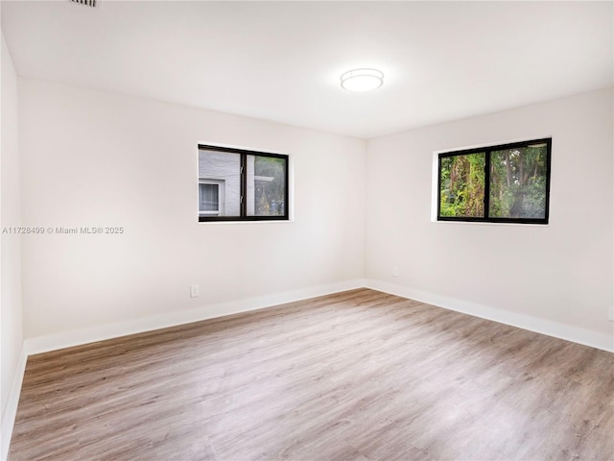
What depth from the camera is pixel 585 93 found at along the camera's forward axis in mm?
3031

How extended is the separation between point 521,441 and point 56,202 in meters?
3.81

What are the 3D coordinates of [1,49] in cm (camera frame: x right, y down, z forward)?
(-189, -112, 201)

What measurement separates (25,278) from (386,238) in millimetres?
4191

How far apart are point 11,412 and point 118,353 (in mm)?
891

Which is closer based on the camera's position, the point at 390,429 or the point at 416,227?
the point at 390,429

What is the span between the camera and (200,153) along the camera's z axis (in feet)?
12.4

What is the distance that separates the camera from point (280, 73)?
8.70 feet

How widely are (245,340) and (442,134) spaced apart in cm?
341

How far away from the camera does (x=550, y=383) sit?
2.36 metres

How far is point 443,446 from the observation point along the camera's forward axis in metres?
1.74

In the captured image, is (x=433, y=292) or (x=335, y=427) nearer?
(x=335, y=427)

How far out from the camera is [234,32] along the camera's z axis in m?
2.05

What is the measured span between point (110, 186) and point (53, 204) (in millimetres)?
470

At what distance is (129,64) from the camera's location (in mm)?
2504

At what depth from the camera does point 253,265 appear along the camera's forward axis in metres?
4.05

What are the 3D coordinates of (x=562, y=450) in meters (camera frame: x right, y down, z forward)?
(1.35, 1.16, 1.72)

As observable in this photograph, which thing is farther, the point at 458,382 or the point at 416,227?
the point at 416,227

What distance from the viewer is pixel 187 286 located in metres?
3.57

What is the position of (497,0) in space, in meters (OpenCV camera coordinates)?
(1.02, -1.23, 1.74)

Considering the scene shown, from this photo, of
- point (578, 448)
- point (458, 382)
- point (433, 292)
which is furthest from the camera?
point (433, 292)

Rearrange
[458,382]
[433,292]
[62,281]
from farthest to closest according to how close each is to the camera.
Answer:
[433,292], [62,281], [458,382]

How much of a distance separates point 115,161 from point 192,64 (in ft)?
4.19
